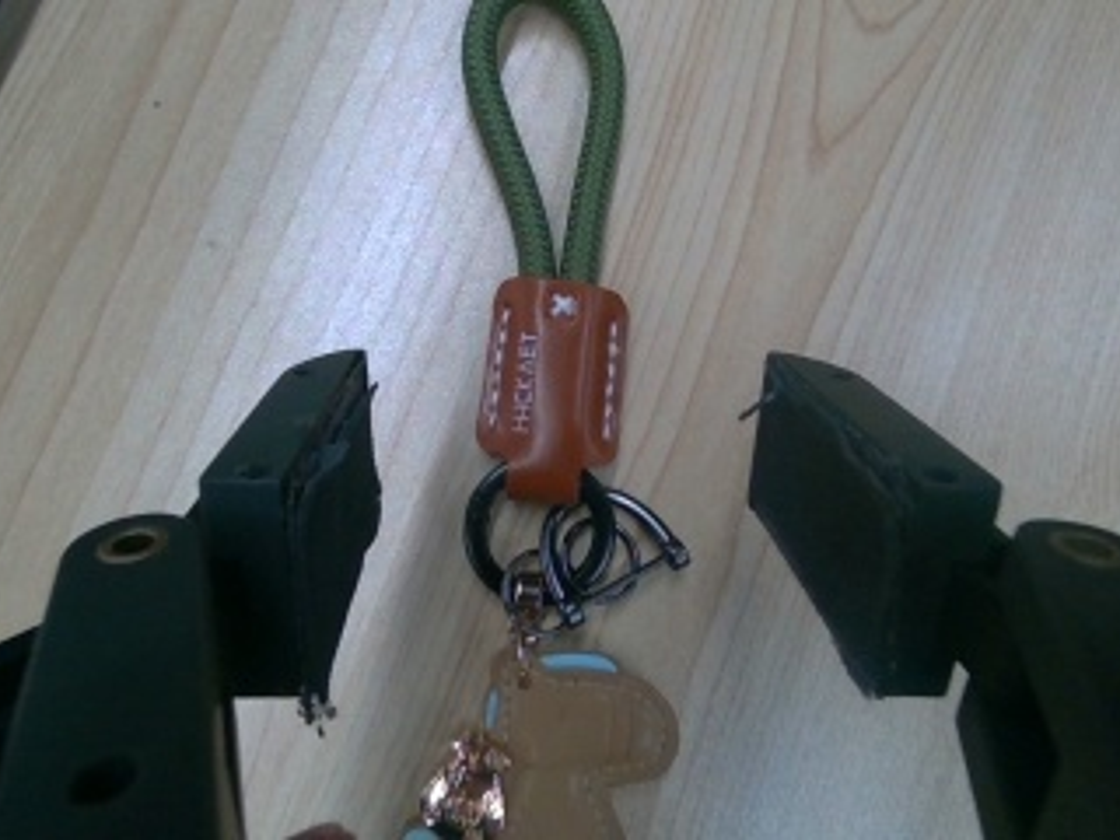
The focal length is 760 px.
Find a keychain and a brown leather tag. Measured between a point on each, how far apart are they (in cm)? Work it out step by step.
Keychain: pixel (575, 733), depth ≈ 13.5 cm
Brown leather tag: pixel (558, 348), depth ≈ 13.7 cm
Difference in the image plane ≈ 6.9 cm
Depth difference = 13.7 - 13.5 = 0.2 cm
Distance = √(difference in the image plane² + depth difference²) = √(6.9² + 0.2²) = 6.9 cm
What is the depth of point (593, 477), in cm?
14.0
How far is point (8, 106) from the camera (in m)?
0.15
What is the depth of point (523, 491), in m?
0.14
